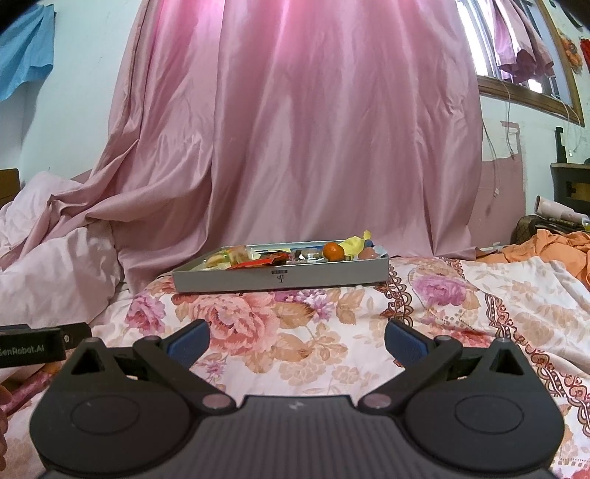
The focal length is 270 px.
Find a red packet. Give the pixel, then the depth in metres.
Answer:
[258,262], 0.397 metres

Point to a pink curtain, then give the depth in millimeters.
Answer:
(313,129), 600 millimeters

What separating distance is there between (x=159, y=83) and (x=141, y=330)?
59.1 centimetres

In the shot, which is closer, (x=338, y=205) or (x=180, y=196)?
(x=180, y=196)

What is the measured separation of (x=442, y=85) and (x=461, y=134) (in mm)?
151

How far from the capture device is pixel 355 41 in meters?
0.51

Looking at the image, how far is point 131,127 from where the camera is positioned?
520 millimetres

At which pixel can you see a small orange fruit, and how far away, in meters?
(333, 251), 0.433 meters

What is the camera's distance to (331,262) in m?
0.39

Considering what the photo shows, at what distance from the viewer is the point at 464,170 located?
605 millimetres

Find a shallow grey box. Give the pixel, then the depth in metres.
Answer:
(280, 278), 0.403 metres

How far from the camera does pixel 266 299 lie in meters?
0.41

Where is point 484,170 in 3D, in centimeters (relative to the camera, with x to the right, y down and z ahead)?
(61.1, -28.2, 70.5)

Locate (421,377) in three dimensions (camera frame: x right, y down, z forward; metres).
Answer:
(0.034, 0.033, 0.063)

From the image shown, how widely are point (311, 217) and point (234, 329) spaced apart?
34.4 cm

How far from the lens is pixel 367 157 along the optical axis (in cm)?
62.2

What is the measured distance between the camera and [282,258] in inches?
16.47

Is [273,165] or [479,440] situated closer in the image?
[479,440]

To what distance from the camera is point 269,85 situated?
63.6 cm

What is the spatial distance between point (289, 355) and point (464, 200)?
621mm
